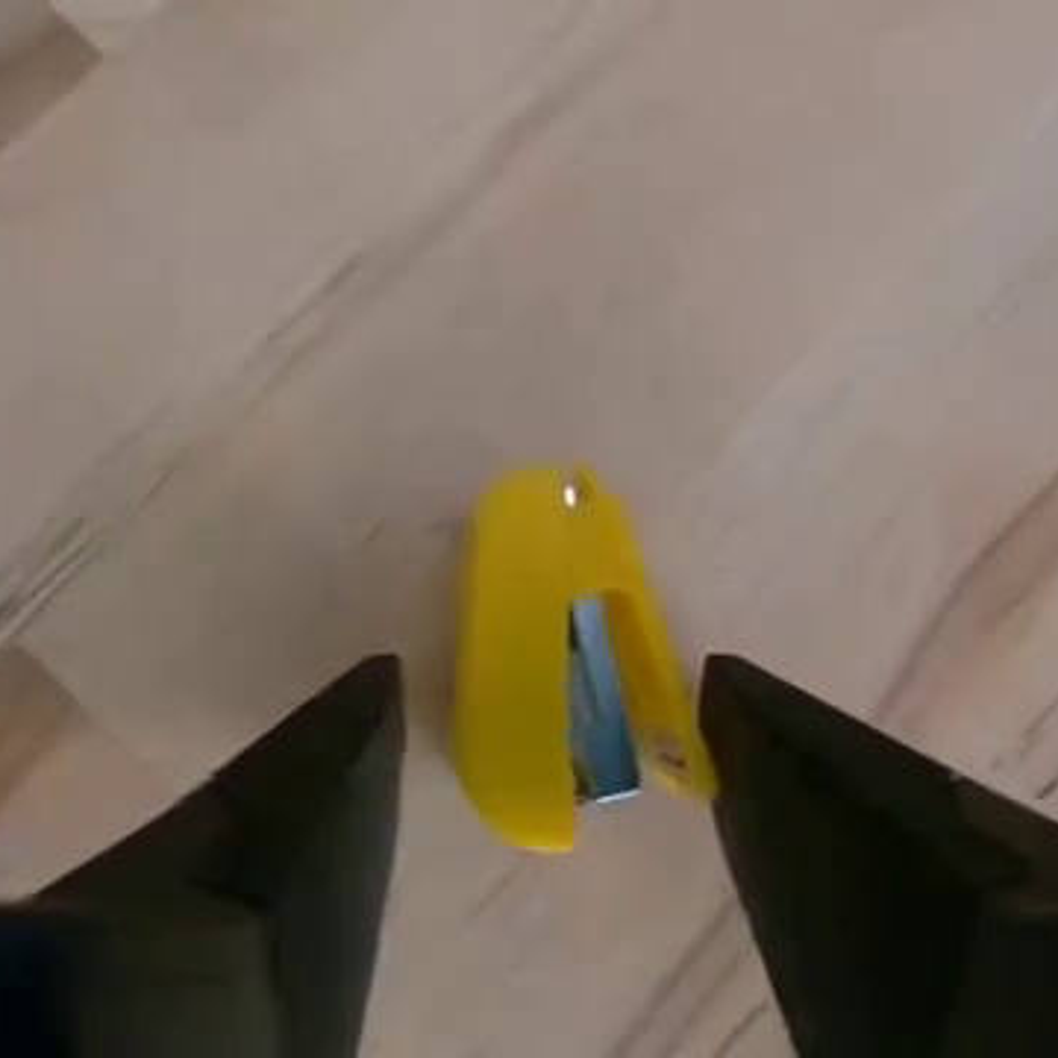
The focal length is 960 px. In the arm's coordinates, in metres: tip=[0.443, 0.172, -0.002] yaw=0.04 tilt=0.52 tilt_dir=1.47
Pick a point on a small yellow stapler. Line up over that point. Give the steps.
Small yellow stapler: pixel (536, 692)
Going straight down, the gripper lands at: (564, 691)
Offset right in the picture: about -0.005 m
Offset up in the picture: about 0.000 m
Picture right, in the arm's axes = (cos(yaw), sin(yaw)) = (cos(0.04), sin(0.04)) = (0.999, 0.040)
Picture up, in the arm's axes = (-sin(yaw), cos(yaw)) = (-0.040, 0.999)
Move = offset right * picture right + offset up * picture up = -0.005 * (0.999, 0.040) + 0.000 * (-0.040, 0.999) = (-0.005, 0.000) m
Goal = tip + move = (0.443, 0.172) + (-0.005, 0.000) = (0.438, 0.172) m
Distance to move = sqrt((-0.005)^2 + 0.000^2) = 0.005 m
Lined up already (within 0.02 m)? 0.005 < 0.02, so yes
